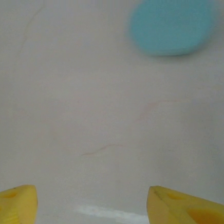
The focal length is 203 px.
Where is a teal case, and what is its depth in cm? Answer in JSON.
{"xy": [170, 25], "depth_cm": 14.3}
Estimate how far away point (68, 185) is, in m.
0.215
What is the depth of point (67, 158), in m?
0.214
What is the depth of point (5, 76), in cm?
25.2
